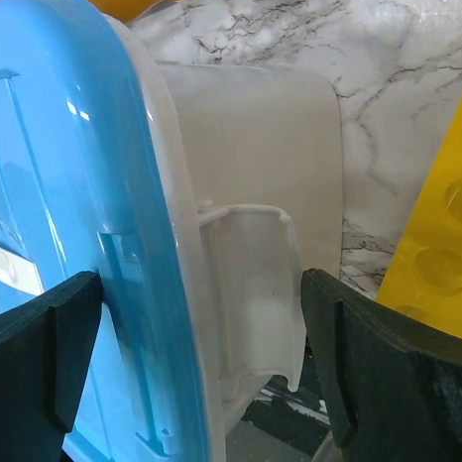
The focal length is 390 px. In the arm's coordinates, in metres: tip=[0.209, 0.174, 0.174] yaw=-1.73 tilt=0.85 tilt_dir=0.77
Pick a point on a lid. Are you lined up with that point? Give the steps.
Lid: at (24, 135)
Spot straight below the gripper: (202, 277)
Offset right in the image ≈ -0.056 m
Offset up in the image ≈ 0.053 m
Image right, in the arm's axes = (cos(yaw), sin(yaw)) = (cos(-1.73), sin(-1.73)) = (-0.159, -0.987)
Image up, in the arm's axes = (-sin(yaw), cos(yaw)) = (0.987, -0.159)
Move = offset right × image right + offset up × image up = -0.056 × (-0.159, -0.987) + 0.053 × (0.987, -0.159) = (0.061, 0.047) m
Goal = tip + move = (0.209, 0.174) + (0.061, 0.047) = (0.270, 0.221) m
Distance to move = √(0.061² + 0.047²) = 0.077 m
Lined up (within 0.02 m)? 0.077 ≥ 0.02, so no
